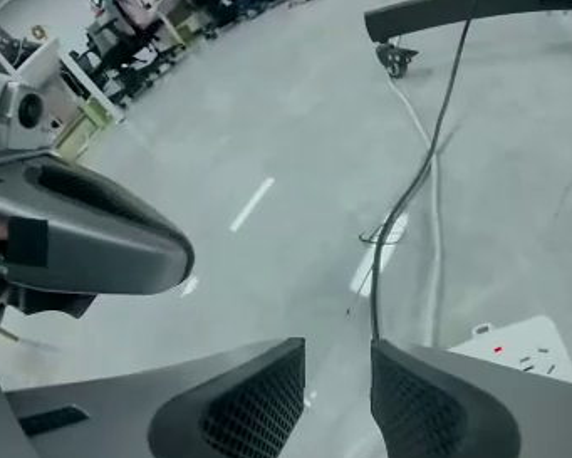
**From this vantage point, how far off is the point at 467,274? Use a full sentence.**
The point at 467,274 sits 17.3 cm from the camera.

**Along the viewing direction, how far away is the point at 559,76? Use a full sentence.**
From where the picture was taken, the point at 559,76 is about 19.7 cm away.

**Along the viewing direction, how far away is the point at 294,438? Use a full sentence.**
The point at 294,438 appears at a camera distance of 18.1 cm.

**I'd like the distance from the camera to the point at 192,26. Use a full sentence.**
The point at 192,26 has a depth from the camera of 339.9 cm.

